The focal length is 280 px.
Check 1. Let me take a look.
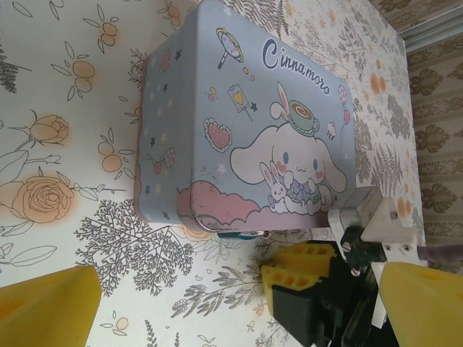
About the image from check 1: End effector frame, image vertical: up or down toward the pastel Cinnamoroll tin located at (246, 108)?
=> Up
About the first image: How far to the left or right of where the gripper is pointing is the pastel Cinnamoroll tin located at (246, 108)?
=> Right by 0.5 cm
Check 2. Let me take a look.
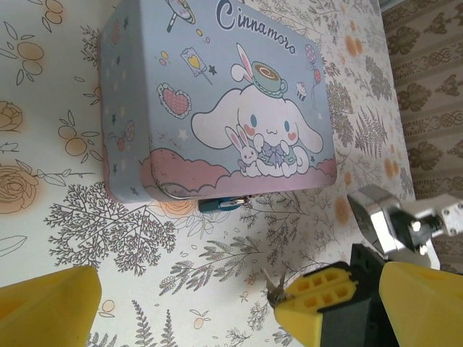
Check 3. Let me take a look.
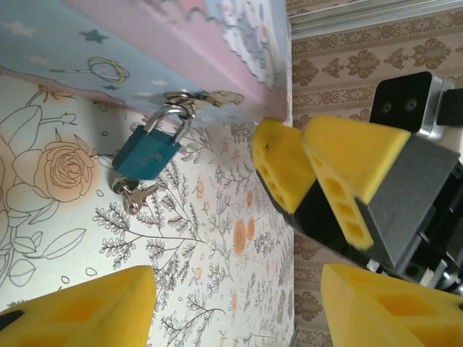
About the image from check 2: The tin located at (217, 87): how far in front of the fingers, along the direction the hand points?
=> 9.9 cm
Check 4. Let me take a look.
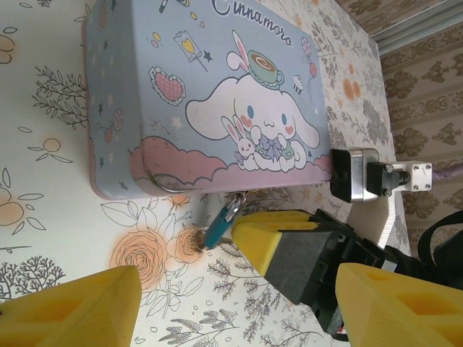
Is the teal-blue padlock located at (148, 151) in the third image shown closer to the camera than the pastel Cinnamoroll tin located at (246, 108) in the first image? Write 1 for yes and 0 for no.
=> 1
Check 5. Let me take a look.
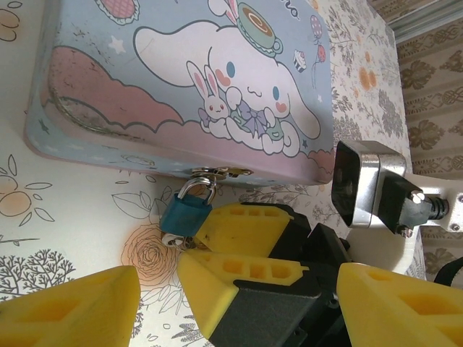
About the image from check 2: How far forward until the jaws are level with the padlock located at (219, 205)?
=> 11.3 cm
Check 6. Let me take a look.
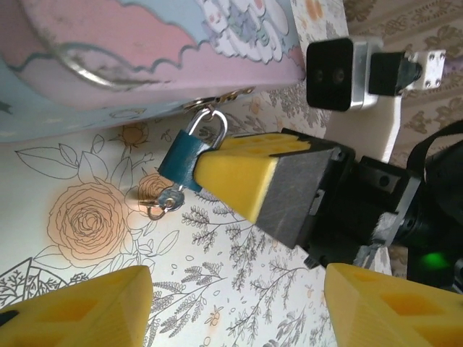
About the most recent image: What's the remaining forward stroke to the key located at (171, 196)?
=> 5.5 cm
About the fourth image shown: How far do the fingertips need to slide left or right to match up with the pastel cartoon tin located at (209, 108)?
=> Left by 1.5 cm
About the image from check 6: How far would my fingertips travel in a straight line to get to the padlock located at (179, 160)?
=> 6.4 cm
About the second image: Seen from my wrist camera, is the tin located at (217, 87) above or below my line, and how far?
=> Up by 4.6 cm
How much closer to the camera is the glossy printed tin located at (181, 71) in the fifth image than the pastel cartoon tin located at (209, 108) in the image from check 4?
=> 2.3 cm
